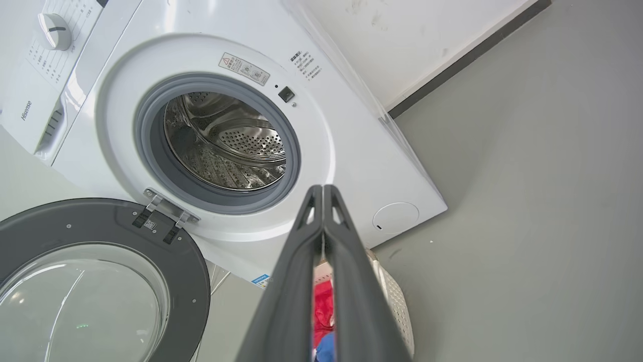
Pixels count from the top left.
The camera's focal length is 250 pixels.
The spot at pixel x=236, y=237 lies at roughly 67 cm from the camera.
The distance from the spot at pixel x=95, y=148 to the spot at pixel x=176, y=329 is 43 cm.
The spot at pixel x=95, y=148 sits 50 cm from the camera.
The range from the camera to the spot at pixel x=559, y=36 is 72 cm.
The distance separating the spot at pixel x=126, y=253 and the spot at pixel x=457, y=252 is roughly 73 cm.
